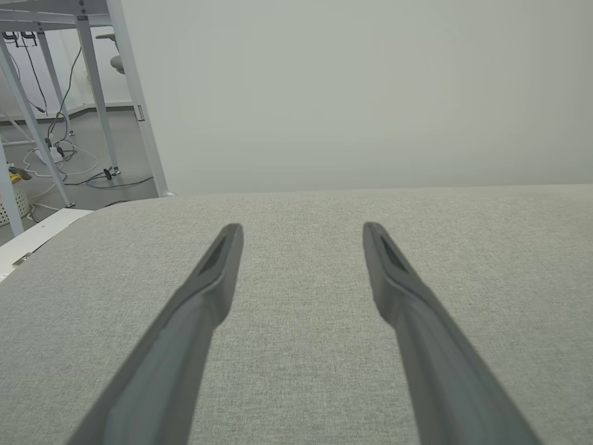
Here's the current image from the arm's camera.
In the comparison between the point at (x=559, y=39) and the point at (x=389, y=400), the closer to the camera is the point at (x=389, y=400).
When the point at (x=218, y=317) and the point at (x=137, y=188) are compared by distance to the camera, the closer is the point at (x=218, y=317).
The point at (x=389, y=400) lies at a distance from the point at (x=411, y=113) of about 58.4 centimetres.
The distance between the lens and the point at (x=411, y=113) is 63.4 centimetres.
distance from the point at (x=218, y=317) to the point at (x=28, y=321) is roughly 30.7 centimetres
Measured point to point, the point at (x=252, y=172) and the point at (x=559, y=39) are 67.5 centimetres apart.
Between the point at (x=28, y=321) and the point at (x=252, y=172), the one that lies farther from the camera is the point at (x=252, y=172).
